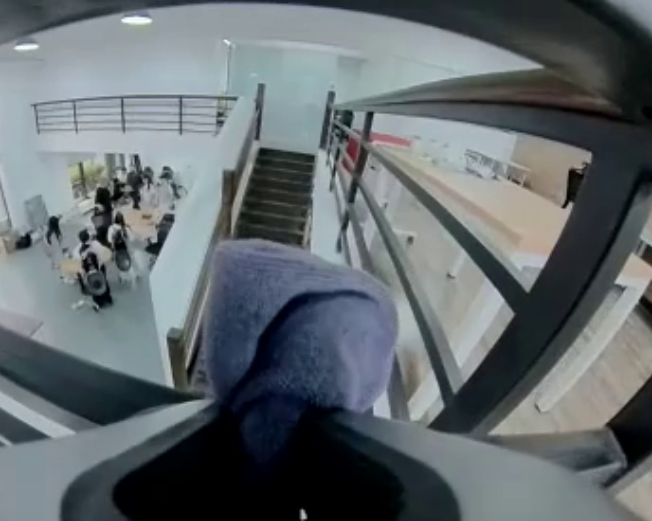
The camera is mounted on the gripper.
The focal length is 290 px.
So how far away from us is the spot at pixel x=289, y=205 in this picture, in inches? Estimated at 198.7 inches.
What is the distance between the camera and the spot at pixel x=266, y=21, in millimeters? 4500 millimeters, roughly.
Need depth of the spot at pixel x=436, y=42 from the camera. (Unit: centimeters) That's 466.2 centimeters.
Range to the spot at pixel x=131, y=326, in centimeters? Roughly 418.2 centimeters.
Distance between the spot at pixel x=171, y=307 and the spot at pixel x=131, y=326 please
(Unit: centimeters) Somewhere around 227.6 centimeters.
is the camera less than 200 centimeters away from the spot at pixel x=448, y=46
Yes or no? no
